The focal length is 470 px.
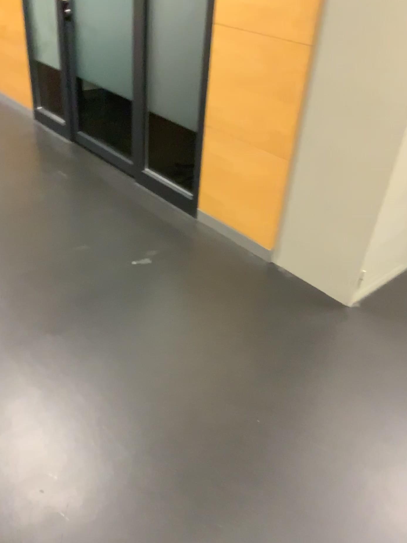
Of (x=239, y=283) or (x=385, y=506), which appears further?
(x=239, y=283)

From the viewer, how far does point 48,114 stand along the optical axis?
161 inches

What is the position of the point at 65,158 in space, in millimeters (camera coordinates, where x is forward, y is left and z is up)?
(3515, 1027, 844)

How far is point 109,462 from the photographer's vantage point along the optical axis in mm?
1497

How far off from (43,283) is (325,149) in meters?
1.44

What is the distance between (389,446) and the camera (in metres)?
1.64

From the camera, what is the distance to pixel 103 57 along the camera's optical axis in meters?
3.35

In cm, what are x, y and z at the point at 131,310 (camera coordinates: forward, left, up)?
(213, 32, -17)

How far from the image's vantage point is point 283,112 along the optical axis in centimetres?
219

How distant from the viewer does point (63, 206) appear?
114 inches

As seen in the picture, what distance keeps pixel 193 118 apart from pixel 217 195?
1.56 ft

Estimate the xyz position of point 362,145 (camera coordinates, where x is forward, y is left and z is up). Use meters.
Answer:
(1.96, -0.67, 0.53)

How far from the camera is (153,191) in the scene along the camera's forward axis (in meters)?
3.13

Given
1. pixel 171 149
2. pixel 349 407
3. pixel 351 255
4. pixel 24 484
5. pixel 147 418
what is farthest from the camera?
pixel 171 149

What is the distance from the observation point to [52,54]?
384 centimetres

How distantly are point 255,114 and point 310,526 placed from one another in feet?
5.90

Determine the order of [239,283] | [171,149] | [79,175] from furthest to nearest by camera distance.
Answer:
[171,149], [79,175], [239,283]

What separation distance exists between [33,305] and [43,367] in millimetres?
393

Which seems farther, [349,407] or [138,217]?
[138,217]

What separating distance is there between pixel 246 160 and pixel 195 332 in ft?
3.26

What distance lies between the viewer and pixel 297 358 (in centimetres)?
196

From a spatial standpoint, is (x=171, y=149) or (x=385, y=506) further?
(x=171, y=149)

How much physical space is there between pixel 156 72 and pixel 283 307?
1662mm
